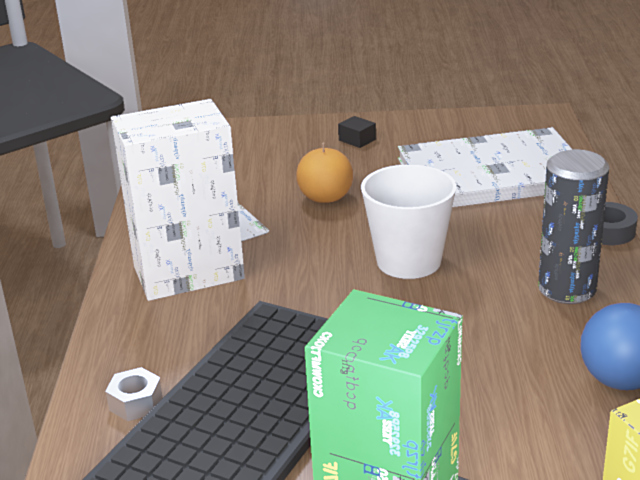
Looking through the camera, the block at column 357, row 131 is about 4.2 feet away.
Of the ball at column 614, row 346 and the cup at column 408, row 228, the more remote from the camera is the cup.
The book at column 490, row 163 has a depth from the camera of 3.9 feet.
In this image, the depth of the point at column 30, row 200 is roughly 8.4 feet.
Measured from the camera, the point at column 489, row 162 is 3.9 feet away.
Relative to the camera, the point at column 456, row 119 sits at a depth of 4.4 feet.
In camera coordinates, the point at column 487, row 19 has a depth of 11.4 feet.
